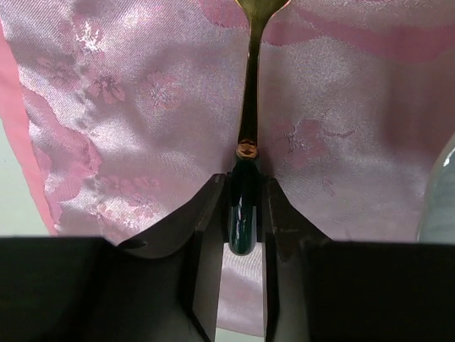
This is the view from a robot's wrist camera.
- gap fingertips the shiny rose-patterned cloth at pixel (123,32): 0.08 m
